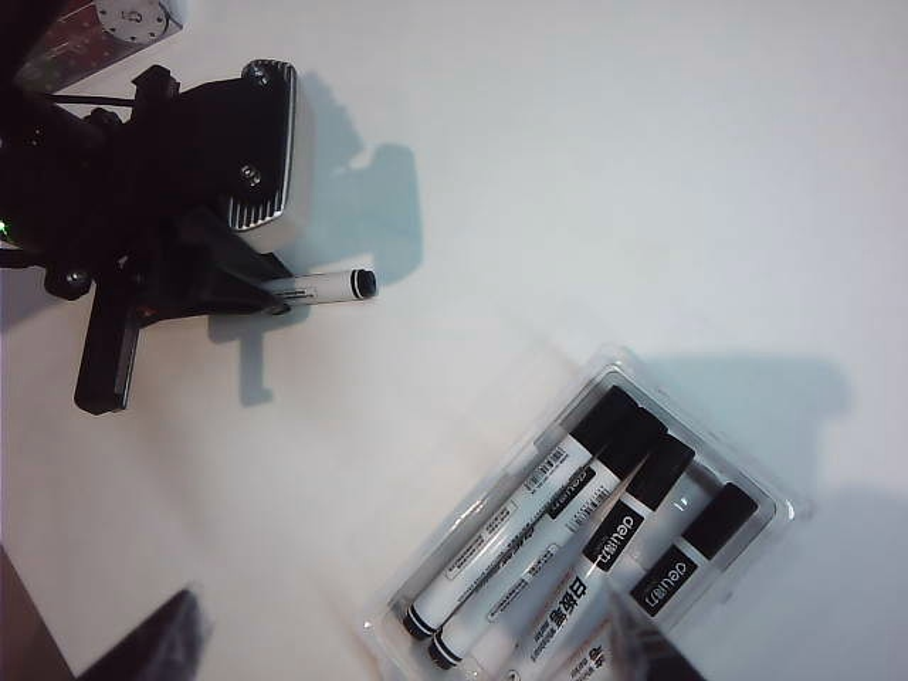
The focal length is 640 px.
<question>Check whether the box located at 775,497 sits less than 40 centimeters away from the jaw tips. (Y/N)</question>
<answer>Y.</answer>
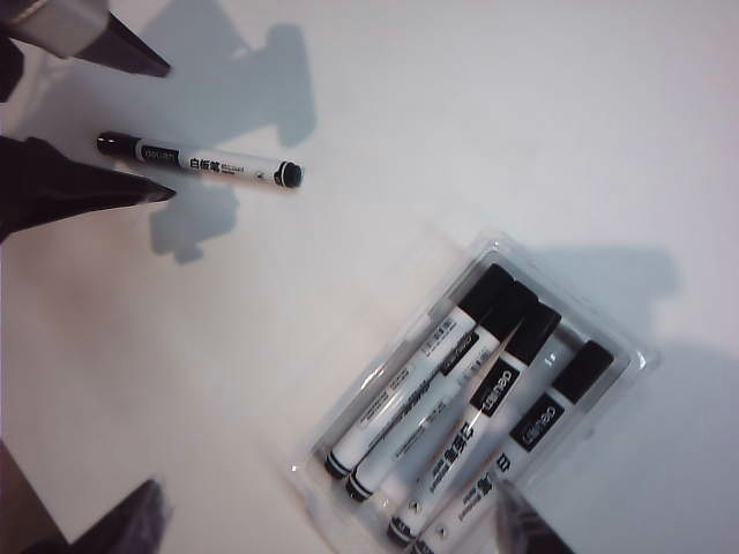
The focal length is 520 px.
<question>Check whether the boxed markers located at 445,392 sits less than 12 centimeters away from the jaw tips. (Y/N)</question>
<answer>N.</answer>
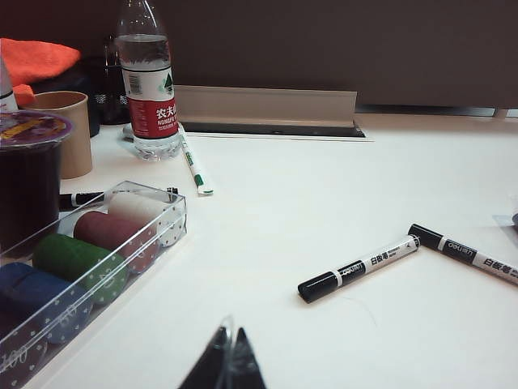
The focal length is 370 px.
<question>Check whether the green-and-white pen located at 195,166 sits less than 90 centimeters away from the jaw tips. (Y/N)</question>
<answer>Y.</answer>
